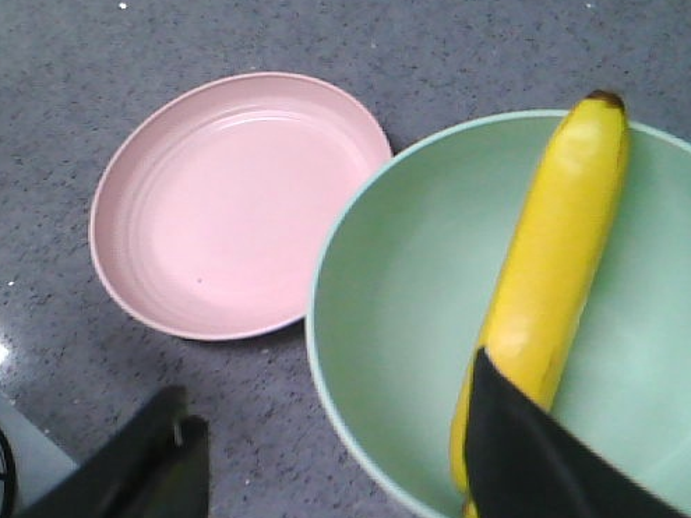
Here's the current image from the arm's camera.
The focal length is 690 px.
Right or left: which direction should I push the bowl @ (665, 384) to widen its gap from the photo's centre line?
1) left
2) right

2

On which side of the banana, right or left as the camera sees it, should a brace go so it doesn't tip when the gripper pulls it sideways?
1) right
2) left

2

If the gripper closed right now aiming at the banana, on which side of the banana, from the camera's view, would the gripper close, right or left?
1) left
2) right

1

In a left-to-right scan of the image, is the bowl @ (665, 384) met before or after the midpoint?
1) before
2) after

2

